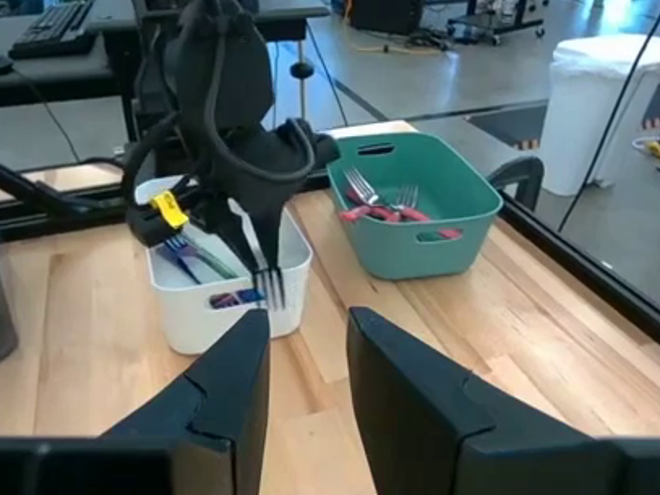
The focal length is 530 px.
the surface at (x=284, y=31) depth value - 1013 mm.
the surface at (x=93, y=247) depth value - 578 mm.
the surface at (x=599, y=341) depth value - 497 mm.
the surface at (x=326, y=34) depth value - 4677 mm.
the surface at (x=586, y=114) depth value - 2211 mm.
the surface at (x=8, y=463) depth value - 31 mm.
